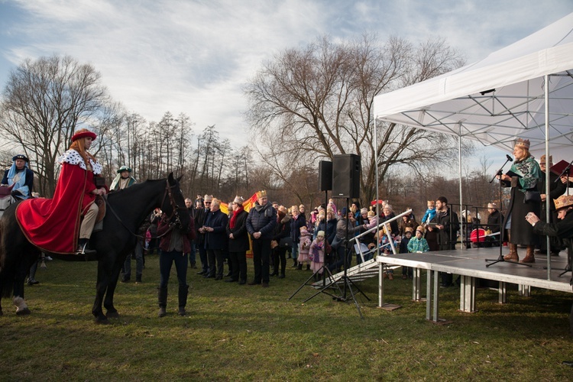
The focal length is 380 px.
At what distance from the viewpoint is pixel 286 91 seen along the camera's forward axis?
23.8m

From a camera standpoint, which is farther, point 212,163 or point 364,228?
point 212,163

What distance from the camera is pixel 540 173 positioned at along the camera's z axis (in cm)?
504

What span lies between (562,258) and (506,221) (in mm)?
2186

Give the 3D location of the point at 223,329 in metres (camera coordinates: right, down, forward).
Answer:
(-0.90, 1.98, 5.38)

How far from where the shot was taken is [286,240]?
10.3 meters

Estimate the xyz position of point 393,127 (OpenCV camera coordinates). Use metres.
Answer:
(6.82, -4.01, 23.89)

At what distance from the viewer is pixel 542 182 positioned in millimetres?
6078

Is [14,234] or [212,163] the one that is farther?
[212,163]

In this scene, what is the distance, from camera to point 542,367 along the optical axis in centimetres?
418

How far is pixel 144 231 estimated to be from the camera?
663 centimetres

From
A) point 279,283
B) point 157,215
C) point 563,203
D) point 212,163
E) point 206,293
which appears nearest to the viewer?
point 563,203

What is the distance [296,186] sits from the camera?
87.0 feet

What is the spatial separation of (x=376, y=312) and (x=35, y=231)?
5329 millimetres

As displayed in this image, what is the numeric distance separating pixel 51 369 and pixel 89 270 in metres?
7.03

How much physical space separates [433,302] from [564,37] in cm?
439

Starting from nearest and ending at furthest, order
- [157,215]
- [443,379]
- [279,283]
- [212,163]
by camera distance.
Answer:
[443,379]
[157,215]
[279,283]
[212,163]

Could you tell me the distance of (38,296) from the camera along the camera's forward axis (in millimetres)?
7191

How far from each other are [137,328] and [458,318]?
16.2 ft

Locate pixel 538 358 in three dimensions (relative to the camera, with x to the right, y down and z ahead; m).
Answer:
(2.96, 1.97, 4.42)

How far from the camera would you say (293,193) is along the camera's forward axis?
27.8 m

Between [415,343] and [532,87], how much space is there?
6.38m

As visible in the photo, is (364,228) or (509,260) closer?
(509,260)
